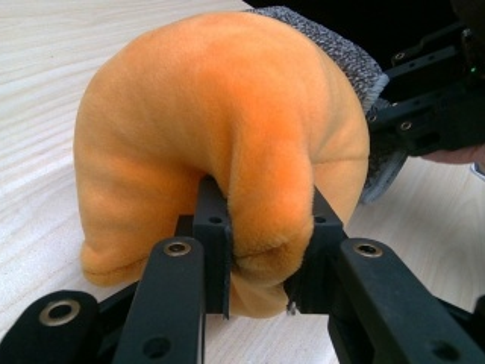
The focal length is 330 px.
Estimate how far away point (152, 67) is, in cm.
8.6
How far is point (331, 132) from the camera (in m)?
0.092
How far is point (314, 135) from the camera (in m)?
0.085
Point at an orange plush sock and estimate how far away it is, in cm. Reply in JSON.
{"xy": [222, 129], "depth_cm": 8.1}
